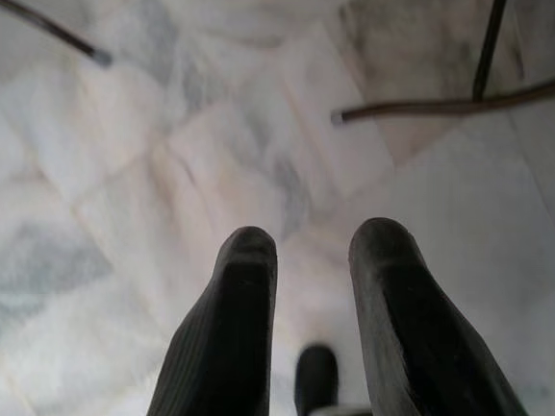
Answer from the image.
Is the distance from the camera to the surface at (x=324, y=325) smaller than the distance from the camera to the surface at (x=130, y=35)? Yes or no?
yes

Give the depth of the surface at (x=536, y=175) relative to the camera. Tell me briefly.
The surface at (x=536, y=175) is at a depth of 0.688m.

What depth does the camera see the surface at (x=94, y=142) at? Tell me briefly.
From the lens, the surface at (x=94, y=142) is about 0.729m away.

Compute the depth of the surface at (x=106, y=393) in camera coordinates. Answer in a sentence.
The range from the camera to the surface at (x=106, y=393) is 0.669m.

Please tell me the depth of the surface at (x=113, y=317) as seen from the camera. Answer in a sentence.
Along the camera's viewing axis, the surface at (x=113, y=317) is 0.684m out.

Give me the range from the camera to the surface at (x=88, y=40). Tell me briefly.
The scene depth at the surface at (x=88, y=40) is 0.766m.

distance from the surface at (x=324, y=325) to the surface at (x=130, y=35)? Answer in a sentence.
The distance from the surface at (x=324, y=325) to the surface at (x=130, y=35) is 0.644m.

